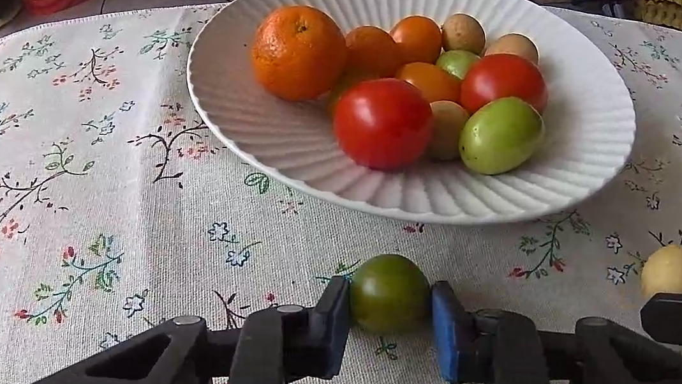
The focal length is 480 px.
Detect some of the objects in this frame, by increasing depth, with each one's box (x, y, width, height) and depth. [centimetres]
1. red tomato: [333, 79, 100, 92], 16.1 cm
2. orange fruit: [251, 6, 96, 95], 18.2 cm
3. red tomato: [461, 54, 87, 61], 19.6 cm
4. orange fruit: [396, 62, 65, 42], 20.9 cm
5. orange fruit: [345, 26, 61, 52], 21.4 cm
6. orange fruit: [390, 15, 52, 49], 23.6 cm

